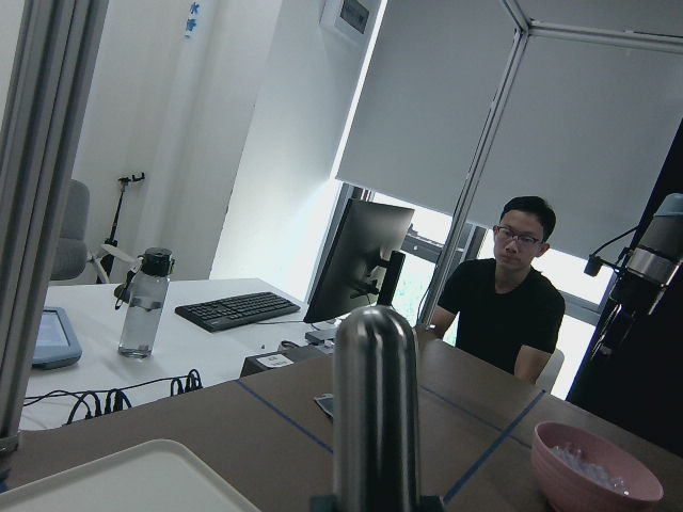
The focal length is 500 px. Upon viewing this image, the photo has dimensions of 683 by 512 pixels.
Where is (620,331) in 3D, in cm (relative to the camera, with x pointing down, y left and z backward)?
(12.6, -48.6, -86.6)

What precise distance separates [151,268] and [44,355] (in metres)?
0.248

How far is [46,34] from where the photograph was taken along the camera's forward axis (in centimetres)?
45.2

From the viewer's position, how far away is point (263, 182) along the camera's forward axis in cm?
260.2

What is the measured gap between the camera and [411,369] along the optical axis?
0.392 feet

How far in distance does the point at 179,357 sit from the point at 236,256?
153.9cm

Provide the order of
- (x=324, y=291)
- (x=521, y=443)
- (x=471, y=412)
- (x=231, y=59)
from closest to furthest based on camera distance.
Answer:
(x=521, y=443) → (x=471, y=412) → (x=324, y=291) → (x=231, y=59)

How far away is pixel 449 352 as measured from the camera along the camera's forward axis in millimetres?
1425

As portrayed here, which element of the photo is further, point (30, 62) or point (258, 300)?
point (258, 300)

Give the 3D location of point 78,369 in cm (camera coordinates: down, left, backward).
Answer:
(21.3, 50.7, -95.4)

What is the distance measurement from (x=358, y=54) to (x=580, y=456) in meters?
2.550

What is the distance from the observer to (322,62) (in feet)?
8.710

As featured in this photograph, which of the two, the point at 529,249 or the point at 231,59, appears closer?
the point at 529,249

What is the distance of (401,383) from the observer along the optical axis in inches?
4.58

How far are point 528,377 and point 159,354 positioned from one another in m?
1.209

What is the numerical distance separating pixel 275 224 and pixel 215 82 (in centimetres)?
80.4

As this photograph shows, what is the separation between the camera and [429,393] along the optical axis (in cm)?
109.8

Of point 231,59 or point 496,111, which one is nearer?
point 496,111

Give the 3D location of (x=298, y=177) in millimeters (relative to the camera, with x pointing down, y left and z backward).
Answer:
(-464, 249, -2830)

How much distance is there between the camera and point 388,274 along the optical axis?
4.500 feet

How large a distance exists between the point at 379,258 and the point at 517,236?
1.829 feet

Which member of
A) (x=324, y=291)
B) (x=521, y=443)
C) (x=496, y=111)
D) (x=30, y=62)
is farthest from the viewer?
(x=496, y=111)

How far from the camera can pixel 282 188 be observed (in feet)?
9.020
